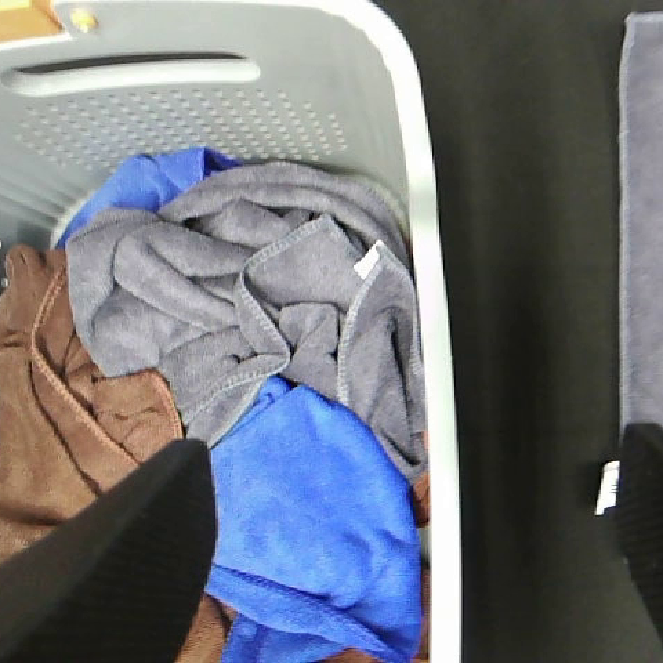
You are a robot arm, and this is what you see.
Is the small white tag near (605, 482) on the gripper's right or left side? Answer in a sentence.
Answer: The side of the gripper that the small white tag near (605, 482) is on is the right.
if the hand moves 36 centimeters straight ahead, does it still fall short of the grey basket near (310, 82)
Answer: No.
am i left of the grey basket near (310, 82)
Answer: No.
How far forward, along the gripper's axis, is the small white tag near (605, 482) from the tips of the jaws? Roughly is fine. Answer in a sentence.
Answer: To be level with the small white tag near (605, 482), the gripper must still advance 0.24 meters.
